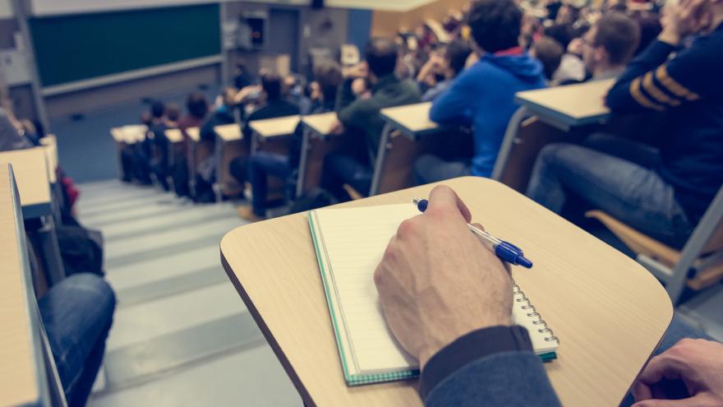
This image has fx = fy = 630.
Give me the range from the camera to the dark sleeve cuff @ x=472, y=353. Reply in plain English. The camera depth at the dark sleeve cuff @ x=472, y=353 is 0.476 m.
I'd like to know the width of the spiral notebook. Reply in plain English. Side to side, the width of the spiral notebook is about 0.144 m.
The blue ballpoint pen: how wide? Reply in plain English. For the blue ballpoint pen, the width is 0.011 m.
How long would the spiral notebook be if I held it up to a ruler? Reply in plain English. The length of the spiral notebook is about 0.230 m.
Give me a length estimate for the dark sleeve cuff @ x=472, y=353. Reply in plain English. The longest side of the dark sleeve cuff @ x=472, y=353 is approximately 0.088 m.
